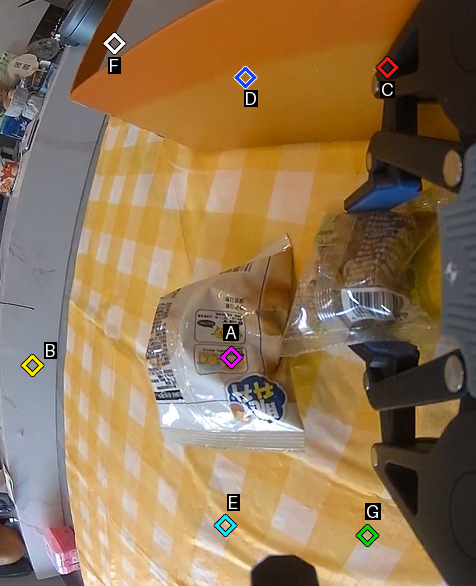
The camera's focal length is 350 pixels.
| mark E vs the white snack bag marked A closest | the white snack bag marked A |
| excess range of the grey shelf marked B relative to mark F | 118.0 cm |
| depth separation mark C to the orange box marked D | 5.0 cm |
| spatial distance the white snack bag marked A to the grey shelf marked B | 153.5 cm |
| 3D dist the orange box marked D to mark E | 26.9 cm |
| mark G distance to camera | 14.5 cm |
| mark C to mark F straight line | 18.3 cm |
